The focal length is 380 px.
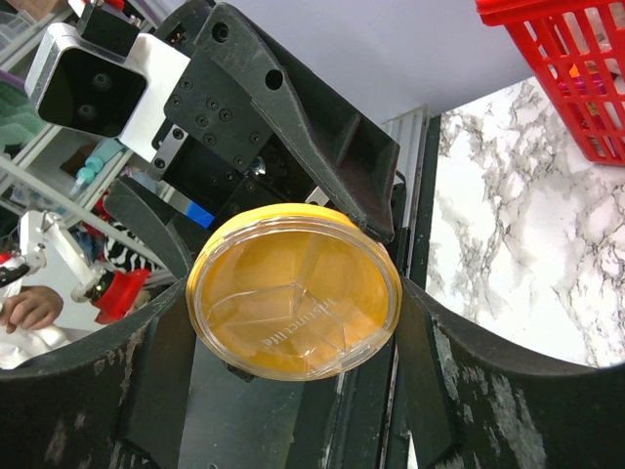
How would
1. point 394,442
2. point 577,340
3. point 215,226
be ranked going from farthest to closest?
1. point 394,442
2. point 577,340
3. point 215,226

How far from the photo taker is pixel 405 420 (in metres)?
0.411

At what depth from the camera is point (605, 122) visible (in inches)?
14.16

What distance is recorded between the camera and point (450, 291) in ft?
1.508

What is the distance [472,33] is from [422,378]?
623 mm

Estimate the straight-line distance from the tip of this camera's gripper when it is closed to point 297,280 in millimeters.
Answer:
14

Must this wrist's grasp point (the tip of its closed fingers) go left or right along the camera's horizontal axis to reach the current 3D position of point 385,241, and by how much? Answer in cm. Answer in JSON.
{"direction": "right", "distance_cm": 2.9}

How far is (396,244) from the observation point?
1.825 feet

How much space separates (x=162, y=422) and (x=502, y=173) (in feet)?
1.705

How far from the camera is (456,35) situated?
0.588 metres

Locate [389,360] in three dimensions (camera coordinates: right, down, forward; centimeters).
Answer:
(8.9, 14.9, 46.1)

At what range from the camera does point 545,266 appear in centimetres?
40.3

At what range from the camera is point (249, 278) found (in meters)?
0.135

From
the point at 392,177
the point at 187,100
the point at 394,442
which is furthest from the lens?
the point at 394,442

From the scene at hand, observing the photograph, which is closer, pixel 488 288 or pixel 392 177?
pixel 392 177

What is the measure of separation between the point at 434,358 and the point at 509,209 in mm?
433

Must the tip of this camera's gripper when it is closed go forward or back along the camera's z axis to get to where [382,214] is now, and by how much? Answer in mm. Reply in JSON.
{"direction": "back", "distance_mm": 19}

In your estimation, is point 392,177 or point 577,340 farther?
point 577,340

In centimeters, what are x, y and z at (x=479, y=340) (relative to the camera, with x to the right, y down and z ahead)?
(3.6, 2.3, 8.5)

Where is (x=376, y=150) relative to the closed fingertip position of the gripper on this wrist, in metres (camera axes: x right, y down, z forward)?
(0.035, -0.060, 0.032)

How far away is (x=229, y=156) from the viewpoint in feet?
0.639

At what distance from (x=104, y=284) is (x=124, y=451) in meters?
1.024

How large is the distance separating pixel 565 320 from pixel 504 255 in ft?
0.330

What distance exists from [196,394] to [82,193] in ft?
5.523

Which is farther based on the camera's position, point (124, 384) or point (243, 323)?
point (243, 323)

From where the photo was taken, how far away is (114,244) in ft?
6.324

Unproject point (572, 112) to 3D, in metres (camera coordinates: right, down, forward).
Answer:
(0.255, -0.122, 0.375)
